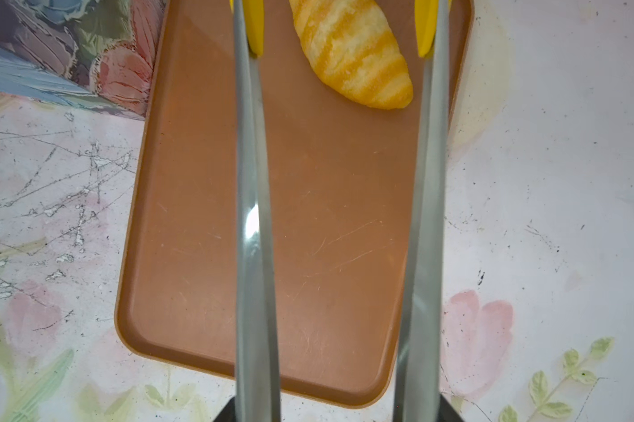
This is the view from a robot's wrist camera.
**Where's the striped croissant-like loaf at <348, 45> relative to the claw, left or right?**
Right.

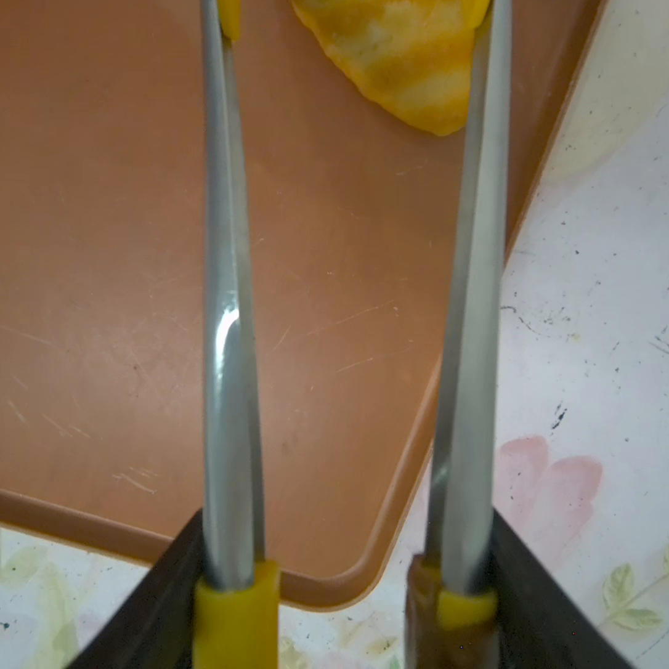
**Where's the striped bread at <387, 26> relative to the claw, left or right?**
Right.

